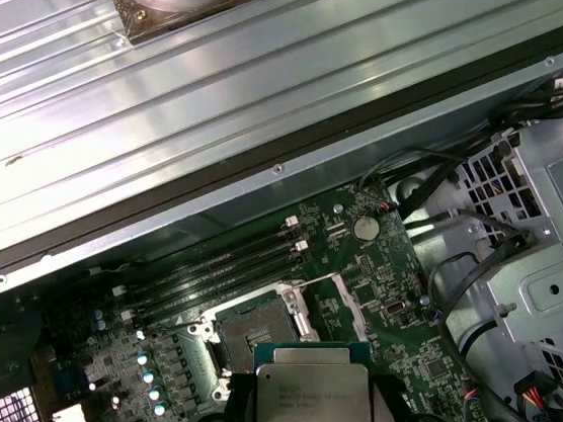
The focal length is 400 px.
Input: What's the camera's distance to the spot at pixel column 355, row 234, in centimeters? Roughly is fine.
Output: About 32 cm.
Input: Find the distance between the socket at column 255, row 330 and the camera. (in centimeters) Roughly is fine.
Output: The socket at column 255, row 330 sits about 32 cm away.
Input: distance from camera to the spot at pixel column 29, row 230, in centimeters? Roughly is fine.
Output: Looks like 37 cm.
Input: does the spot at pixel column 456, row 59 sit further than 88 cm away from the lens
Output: no
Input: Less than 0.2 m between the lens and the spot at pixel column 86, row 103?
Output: no
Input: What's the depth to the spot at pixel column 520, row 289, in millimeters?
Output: That's 237 mm.
